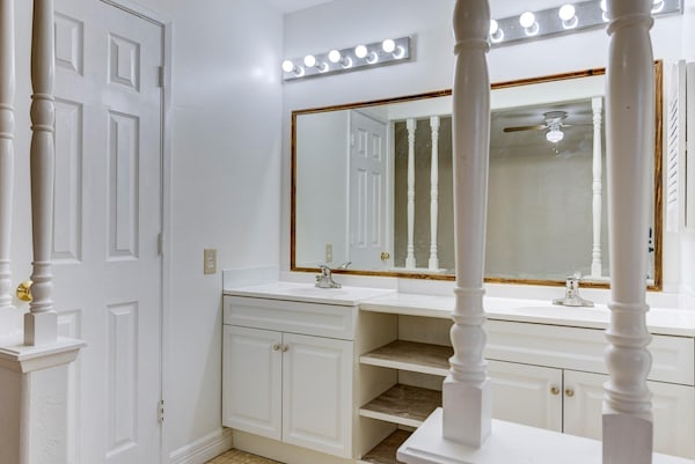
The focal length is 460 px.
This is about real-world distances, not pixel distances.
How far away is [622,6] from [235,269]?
2.31m

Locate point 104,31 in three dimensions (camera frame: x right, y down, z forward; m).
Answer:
(-1.01, -0.83, 1.93)

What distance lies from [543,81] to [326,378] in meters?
1.77

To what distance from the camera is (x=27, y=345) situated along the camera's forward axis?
100 centimetres

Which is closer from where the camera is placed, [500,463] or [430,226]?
[500,463]

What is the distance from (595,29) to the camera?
2.08 m

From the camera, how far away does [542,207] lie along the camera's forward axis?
222cm

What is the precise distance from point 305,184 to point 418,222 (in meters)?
0.77

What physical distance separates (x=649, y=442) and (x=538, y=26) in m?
2.14

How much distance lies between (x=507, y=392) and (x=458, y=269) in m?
1.38

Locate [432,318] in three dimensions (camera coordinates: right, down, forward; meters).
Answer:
(0.45, 0.46, 2.43)

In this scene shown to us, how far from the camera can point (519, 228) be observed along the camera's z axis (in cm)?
226

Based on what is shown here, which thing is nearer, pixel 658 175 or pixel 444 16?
pixel 658 175

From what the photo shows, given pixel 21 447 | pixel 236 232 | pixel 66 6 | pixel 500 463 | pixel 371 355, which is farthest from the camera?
pixel 236 232

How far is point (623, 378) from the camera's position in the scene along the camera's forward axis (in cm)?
55

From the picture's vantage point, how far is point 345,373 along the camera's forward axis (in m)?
2.16

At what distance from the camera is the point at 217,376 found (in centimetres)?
249

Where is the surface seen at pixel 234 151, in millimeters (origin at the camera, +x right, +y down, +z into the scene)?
(-630, -453, 2584)

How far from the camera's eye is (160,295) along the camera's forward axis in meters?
2.17

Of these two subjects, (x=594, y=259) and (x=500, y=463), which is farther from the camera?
(x=594, y=259)

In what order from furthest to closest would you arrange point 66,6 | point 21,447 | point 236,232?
point 236,232, point 66,6, point 21,447

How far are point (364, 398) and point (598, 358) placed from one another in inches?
41.2

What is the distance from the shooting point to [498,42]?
2.28 meters
